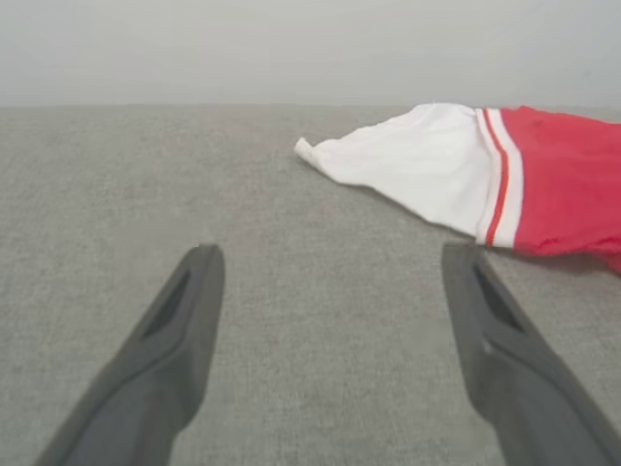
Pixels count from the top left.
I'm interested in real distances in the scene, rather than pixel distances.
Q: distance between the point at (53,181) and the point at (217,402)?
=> 176 mm
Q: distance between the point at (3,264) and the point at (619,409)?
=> 264 mm
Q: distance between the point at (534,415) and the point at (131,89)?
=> 640 mm
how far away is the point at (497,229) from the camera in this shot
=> 264 mm
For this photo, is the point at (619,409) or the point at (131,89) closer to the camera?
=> the point at (619,409)
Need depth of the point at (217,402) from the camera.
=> 200 mm
